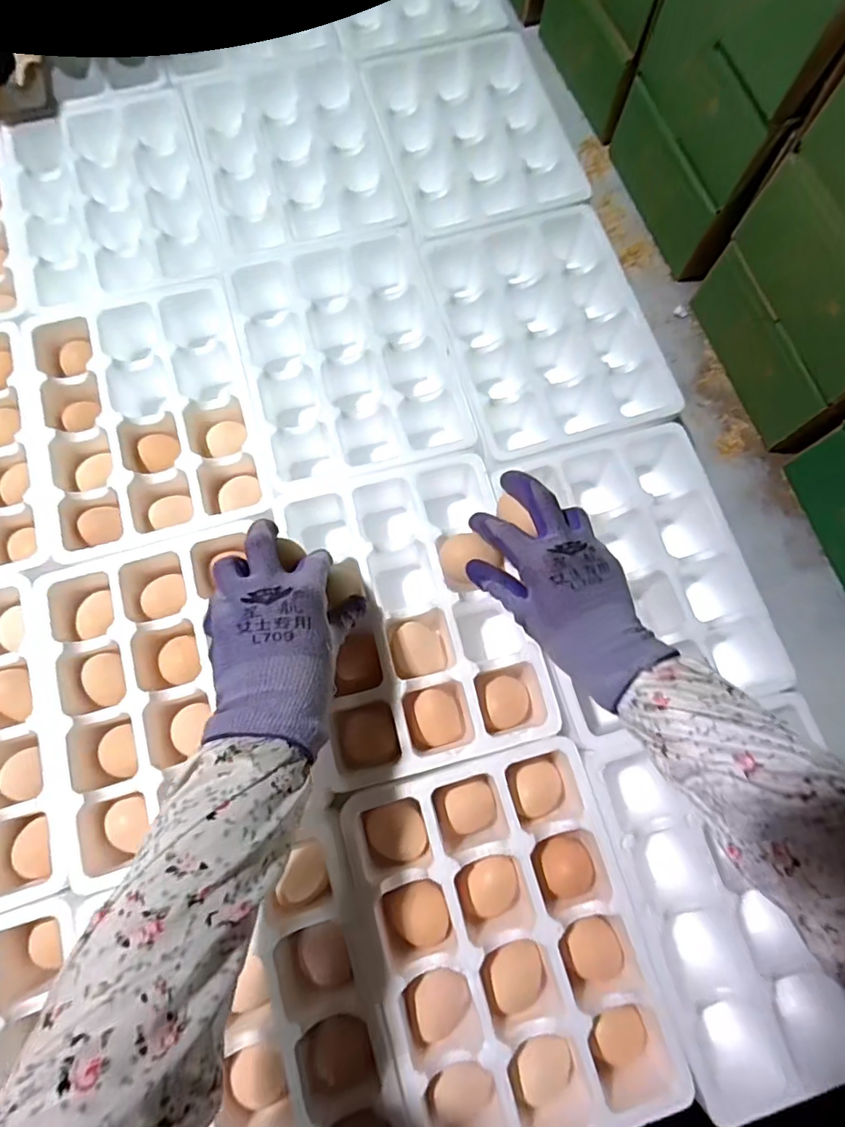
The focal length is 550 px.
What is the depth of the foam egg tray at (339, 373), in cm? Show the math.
Endpoints: (322, 248), (381, 463)
Actual size ≈ 21.6 cm
Size in pixels = √((381 - 322)² + (463 - 248)²) = 223 px
Depth = focal length · actual size / size in pixels = 550 · 21.6 / 223 = 53.3 cm
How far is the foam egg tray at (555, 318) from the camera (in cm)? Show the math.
Endpoints: (523, 218), (598, 434)
Actual size ≈ 22.6 cm
Size in pixels = √((598 - 523)² + (434 - 218)²) = 229 px
Depth = focal length · actual size / size in pixels = 550 · 22.6 / 229 = 54.3 cm
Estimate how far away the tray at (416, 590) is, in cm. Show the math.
Endpoints: (367, 482), (444, 766)
Actual size ≈ 25.4 cm
Size in pixels = √((444 - 367)² + (766 - 482)²) = 294 px
Depth = focal length · actual size / size in pixels = 550 · 25.4 / 294 = 47.5 cm
